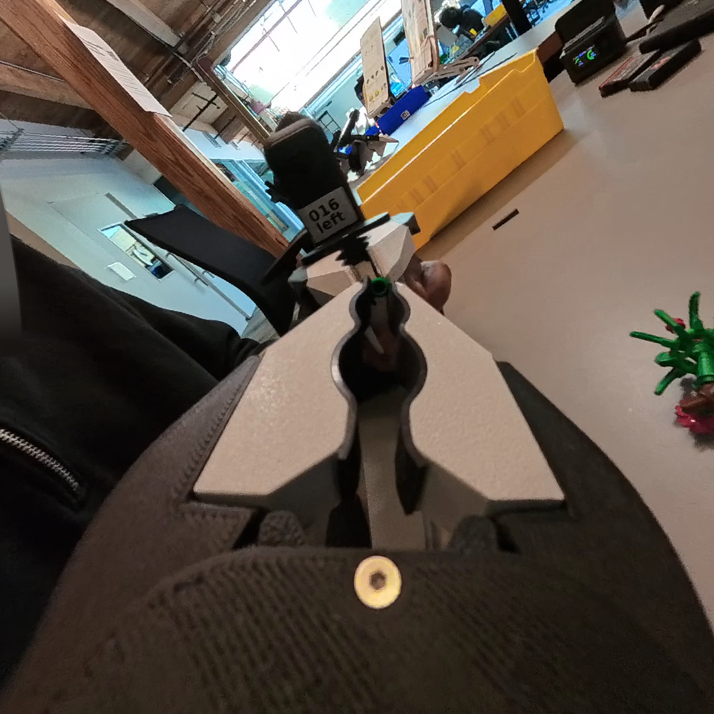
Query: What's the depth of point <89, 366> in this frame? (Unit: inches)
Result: 11.3 in.
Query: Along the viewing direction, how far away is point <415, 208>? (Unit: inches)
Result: It's about 19.6 in away.
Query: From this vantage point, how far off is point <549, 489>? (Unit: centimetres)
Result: That's 6.6 cm.
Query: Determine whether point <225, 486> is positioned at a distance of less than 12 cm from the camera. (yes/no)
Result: yes
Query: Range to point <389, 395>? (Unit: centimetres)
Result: About 33.6 cm from the camera.
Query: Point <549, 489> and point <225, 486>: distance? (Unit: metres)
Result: approx 0.055 m
